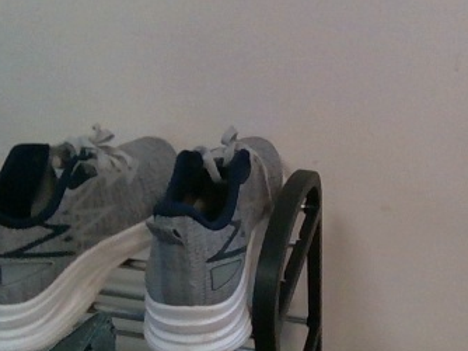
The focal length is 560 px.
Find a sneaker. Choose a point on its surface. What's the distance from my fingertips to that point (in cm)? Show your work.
Where the fingertips would meet: pixel (345, 333), depth: about 10.0 cm
Sneaker: pixel (63, 214), depth: about 39.4 cm
Ahead = object depth - fingertip depth = 39.4 - 10.0 = 29.4 cm
Right of the fingertips: about -17.6 cm
Down from the fingertips: about -1.8 cm
Total distance = sqrt(ahead^2 + right^2 + down^2) = sqrt(29.4^2 + (-17.6)^2 + (-1.8)^2) = 34.3 cm
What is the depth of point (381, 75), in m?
0.509
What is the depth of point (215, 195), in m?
0.430
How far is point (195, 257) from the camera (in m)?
0.350
